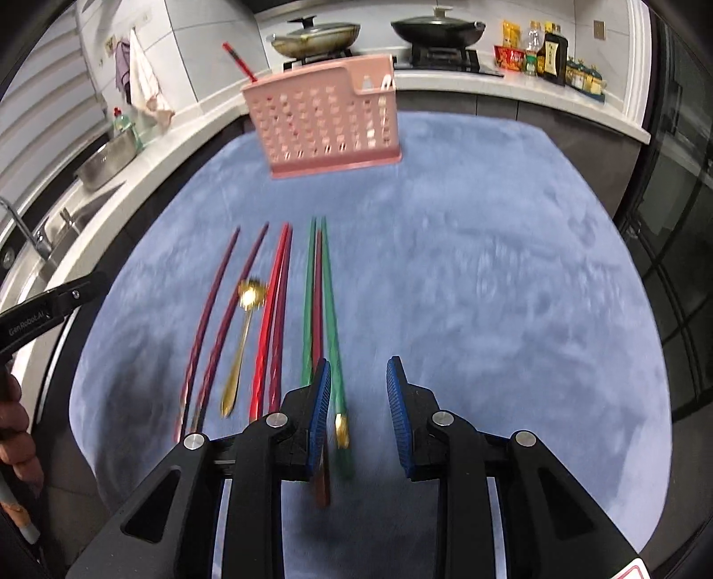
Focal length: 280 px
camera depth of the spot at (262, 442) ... 0.07 metres
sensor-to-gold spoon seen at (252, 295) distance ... 0.22 metres
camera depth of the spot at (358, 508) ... 0.13 metres
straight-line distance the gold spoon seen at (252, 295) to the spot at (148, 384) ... 0.14 metres
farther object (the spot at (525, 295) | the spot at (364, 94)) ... The spot at (364, 94)
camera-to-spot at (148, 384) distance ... 0.20 metres
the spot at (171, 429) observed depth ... 0.17 metres
